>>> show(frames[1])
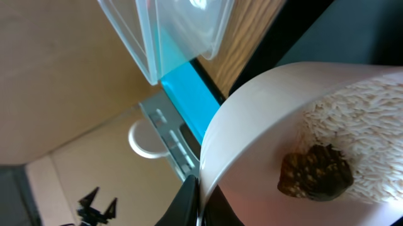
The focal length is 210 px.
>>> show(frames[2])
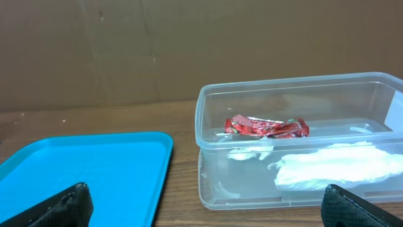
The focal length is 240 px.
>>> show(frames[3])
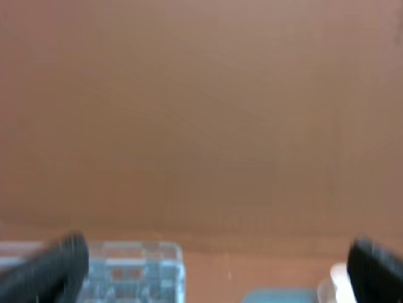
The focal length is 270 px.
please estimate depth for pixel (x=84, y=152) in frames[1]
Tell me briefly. Maybe 1069 millimetres.
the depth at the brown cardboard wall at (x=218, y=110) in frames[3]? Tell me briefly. Roughly 575 millimetres from the viewpoint.
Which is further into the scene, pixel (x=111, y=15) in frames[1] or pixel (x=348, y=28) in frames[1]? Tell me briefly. Pixel (x=111, y=15) in frames[1] is deeper.
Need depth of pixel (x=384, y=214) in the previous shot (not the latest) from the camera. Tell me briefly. Close to 67 millimetres.
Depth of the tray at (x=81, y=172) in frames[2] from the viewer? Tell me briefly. The depth is 410 millimetres.
